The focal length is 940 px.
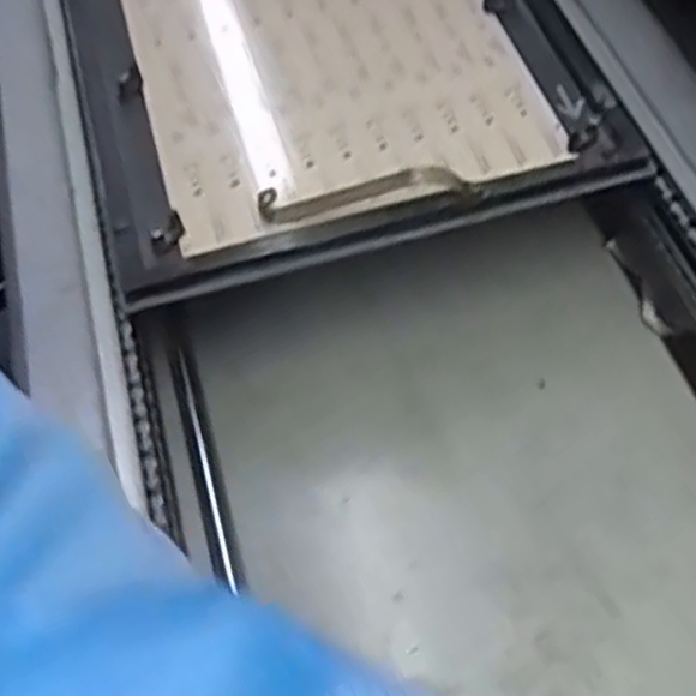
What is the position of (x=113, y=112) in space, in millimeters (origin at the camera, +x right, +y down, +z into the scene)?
(-131, -133, 547)

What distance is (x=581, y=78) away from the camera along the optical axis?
50.8 cm

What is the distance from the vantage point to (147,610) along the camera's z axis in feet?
0.763

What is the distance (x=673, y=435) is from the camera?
496 mm

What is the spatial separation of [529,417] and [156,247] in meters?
0.219

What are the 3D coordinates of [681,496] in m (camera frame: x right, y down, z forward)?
(0.173, 0.077, 0.473)

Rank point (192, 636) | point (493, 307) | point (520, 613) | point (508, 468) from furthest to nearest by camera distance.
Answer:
1. point (493, 307)
2. point (508, 468)
3. point (520, 613)
4. point (192, 636)

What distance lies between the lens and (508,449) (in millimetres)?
507

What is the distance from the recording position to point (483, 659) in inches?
17.56

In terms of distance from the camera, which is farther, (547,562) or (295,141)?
(295,141)

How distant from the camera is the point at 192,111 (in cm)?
54.0

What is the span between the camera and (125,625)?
22.6 centimetres

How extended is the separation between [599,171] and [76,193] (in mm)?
268

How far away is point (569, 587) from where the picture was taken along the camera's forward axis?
45.8 centimetres

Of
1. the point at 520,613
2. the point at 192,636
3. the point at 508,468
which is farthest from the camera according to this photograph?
the point at 508,468

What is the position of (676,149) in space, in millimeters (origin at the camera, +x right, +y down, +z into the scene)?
(166, -100, 469)

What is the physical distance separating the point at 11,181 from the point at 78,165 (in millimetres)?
41

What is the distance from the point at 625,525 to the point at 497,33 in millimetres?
295

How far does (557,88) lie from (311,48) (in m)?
0.144

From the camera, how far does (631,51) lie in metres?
0.515

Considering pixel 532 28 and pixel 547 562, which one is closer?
pixel 547 562

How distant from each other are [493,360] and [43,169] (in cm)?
26.7

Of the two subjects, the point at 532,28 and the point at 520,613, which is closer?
the point at 520,613
